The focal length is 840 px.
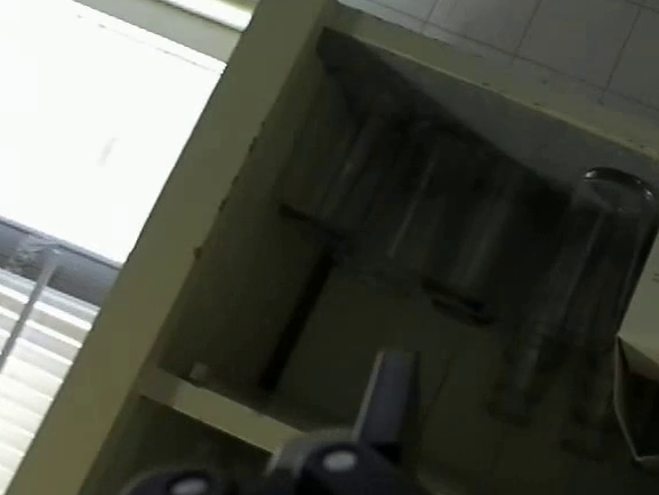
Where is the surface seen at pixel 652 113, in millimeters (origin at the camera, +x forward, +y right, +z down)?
(877, 351, -148)

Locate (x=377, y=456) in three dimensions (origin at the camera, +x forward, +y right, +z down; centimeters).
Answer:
(11.7, 0.7, 2.9)

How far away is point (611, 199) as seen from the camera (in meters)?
0.651

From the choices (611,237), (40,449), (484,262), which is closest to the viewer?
(40,449)

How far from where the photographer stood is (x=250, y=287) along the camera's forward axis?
73.2 cm

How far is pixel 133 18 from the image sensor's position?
1.111m

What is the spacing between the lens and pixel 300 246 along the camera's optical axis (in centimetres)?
83.2

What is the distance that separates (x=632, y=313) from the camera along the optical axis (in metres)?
0.591

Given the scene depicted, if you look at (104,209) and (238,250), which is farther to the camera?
(104,209)

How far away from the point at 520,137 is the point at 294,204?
7.63 inches

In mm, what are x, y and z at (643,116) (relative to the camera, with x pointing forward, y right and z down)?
(879, 341, -145)

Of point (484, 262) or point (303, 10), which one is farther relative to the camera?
point (484, 262)

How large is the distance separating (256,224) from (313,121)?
10.0 centimetres

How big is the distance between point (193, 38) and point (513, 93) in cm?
57.8

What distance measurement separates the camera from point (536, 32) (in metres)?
0.926

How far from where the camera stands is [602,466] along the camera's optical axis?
31.46 inches

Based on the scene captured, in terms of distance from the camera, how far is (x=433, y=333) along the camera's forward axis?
0.871m

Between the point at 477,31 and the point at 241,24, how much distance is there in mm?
286

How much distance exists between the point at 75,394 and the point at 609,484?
0.506 metres

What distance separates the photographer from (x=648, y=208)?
2.083 ft

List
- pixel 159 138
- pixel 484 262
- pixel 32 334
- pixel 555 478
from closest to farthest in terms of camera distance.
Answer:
pixel 484 262 → pixel 555 478 → pixel 32 334 → pixel 159 138

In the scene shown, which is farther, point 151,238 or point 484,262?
point 484,262

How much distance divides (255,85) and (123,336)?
0.197 m
